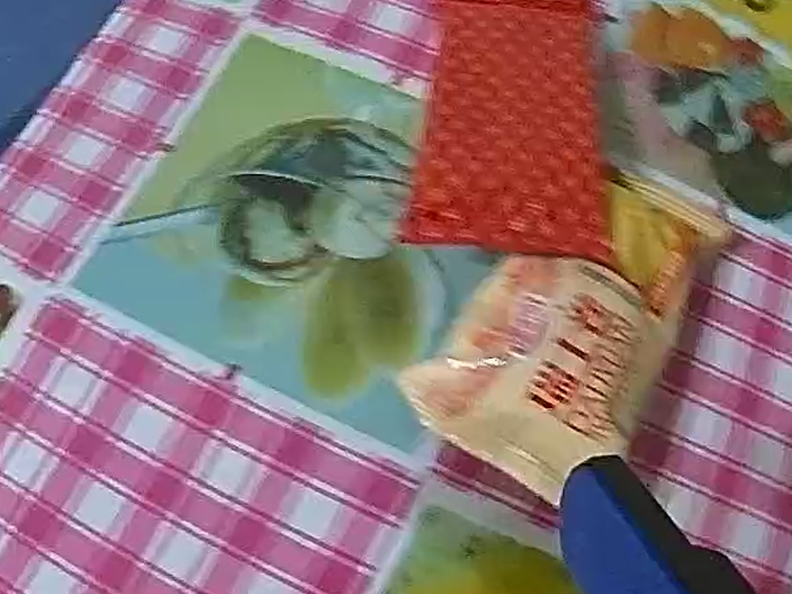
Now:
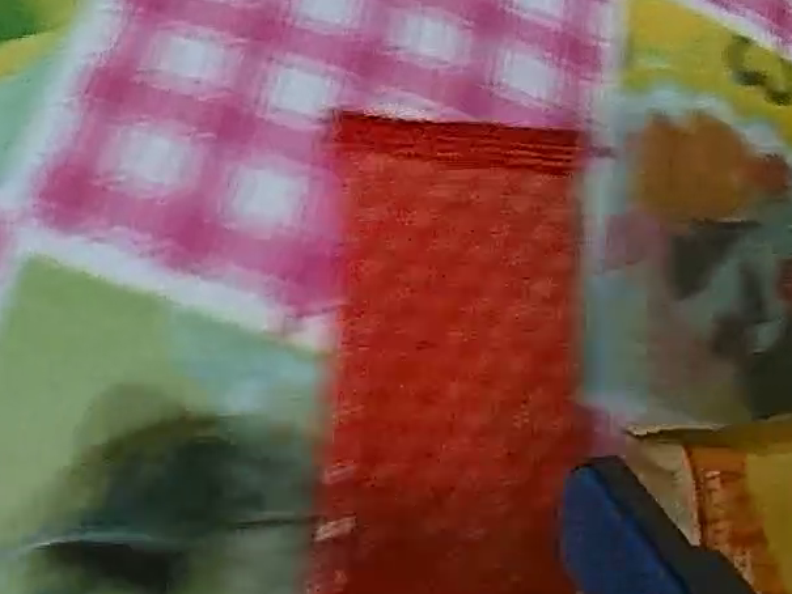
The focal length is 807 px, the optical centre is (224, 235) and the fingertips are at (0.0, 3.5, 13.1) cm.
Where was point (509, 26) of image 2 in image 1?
out of view
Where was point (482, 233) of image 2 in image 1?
[524, 50]
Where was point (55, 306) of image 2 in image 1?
[259, 59]
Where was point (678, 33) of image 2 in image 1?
out of view
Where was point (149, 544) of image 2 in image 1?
[297, 180]
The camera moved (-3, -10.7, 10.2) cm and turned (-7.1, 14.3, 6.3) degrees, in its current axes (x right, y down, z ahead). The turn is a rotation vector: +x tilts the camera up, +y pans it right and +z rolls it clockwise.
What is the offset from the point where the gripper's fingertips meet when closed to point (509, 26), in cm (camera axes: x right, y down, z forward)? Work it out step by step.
Match in image 1: out of view, so can't triangulate
Depth ≈ 19.1 cm
Right of the camera ≈ 7.2 cm
Down from the camera ≈ -5.3 cm
Offset = (right, down, depth) − fingertips = (7.2, -5.3, 19.1) − (0.0, 3.5, 13.1) = (7.2, -8.8, 6.0) cm
Is that point where the fingertips would close? no
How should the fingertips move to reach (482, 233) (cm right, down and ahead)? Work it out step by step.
Match in image 1: (524, 50)
Lens distortion: too large to triangulate
Depth ≈ 15.5 cm
Right of the camera = (x − centre x) × depth ÷ focal length = (482 − 224) × 15.5 ÷ 807 = 5.0 cm
Down from the camera = (y − centre y) × depth ÷ focal length = (233 − 235) × 15.5 ÷ 807 = 0.0 cm
Offset = (right, down, depth) − fingertips = (5.0, 0.0, 15.5) − (0.0, 3.5, 13.1) = (5.0, -3.5, 2.4) cm
Is that point where the fingertips would close? no
